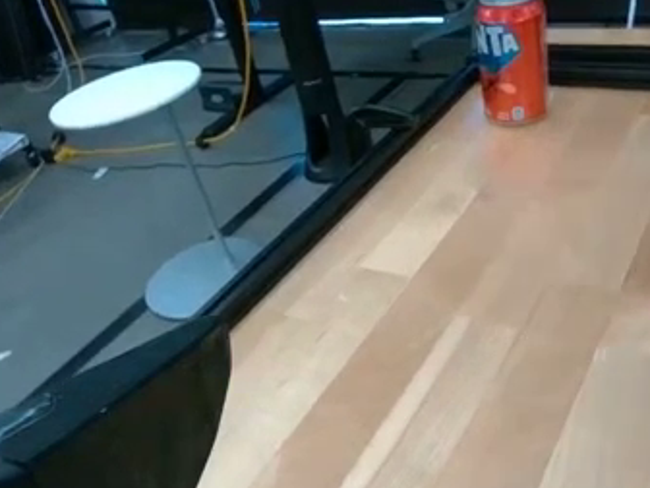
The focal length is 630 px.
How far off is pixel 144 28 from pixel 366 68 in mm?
2710

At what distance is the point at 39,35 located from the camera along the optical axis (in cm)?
499.4

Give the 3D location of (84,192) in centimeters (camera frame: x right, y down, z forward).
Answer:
(-116.0, -25.0, 313.9)

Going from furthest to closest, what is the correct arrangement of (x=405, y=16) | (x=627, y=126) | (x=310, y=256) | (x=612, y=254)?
(x=405, y=16) → (x=627, y=126) → (x=310, y=256) → (x=612, y=254)

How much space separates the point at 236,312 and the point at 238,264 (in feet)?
5.765

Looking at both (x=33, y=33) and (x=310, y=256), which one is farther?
(x=33, y=33)

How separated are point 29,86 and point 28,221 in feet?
7.463

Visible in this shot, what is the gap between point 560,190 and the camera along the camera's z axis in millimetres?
509

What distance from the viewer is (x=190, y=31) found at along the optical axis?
5.136 metres

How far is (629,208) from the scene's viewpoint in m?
0.469

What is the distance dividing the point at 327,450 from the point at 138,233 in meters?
2.421

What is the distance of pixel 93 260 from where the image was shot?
2.554 metres

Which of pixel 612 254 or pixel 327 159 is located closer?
pixel 612 254

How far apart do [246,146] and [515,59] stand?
262.5 cm

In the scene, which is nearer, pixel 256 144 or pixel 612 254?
pixel 612 254

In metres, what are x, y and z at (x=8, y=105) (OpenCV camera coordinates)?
(-2.219, -0.978, 4.589)

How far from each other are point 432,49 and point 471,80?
308.8cm

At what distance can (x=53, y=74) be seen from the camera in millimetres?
4973

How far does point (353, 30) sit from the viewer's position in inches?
166.37

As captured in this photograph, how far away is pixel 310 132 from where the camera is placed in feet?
8.674

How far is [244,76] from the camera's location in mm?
3448

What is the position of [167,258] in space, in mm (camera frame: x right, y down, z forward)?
(-589, 54, 2424)

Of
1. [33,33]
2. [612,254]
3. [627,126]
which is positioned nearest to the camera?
[612,254]
